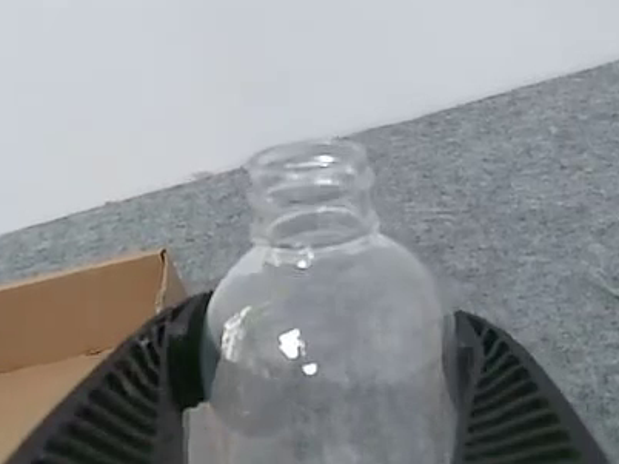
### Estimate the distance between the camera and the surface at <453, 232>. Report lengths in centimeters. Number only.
35.1

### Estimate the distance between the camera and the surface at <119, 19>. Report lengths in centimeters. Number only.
43.9

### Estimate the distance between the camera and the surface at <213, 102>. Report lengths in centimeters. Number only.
47.5

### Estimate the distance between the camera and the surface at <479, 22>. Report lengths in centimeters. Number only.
45.4

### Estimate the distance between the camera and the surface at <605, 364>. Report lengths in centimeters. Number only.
27.0

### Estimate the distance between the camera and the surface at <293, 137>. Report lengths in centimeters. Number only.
49.0

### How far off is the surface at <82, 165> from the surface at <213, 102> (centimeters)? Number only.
10.6

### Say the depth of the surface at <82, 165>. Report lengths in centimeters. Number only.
49.6

